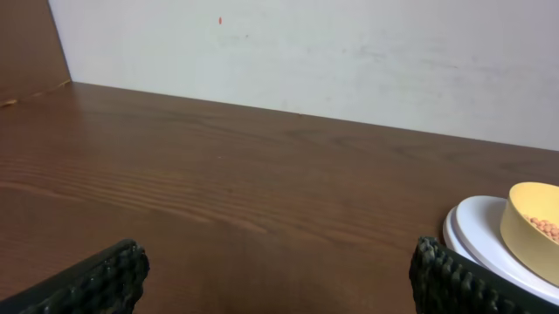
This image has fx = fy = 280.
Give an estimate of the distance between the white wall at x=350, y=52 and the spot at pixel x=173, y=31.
about 13.9 inches
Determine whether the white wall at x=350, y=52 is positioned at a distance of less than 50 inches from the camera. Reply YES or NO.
YES
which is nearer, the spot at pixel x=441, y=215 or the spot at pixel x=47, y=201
the spot at pixel x=47, y=201
